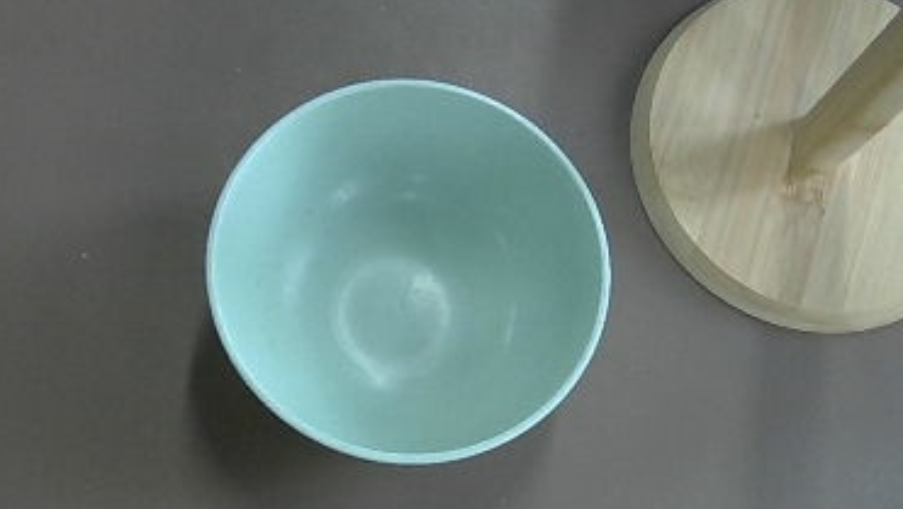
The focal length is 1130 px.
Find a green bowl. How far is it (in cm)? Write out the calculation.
Pixel: (412, 249)
Endpoints: (267, 131), (549, 413)
Apparent size = sqrt((549 - 267)^2 + (413 - 131)^2) = 399 px
Real size: about 13.3 cm
Distance = focal length * real size / apparent size = 1130 * 13.3 / 399 = 37.7 cm
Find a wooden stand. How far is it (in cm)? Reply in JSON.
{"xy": [811, 135], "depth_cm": 42.9}
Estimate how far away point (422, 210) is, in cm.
41.5
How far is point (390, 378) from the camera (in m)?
0.41
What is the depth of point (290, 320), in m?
0.40
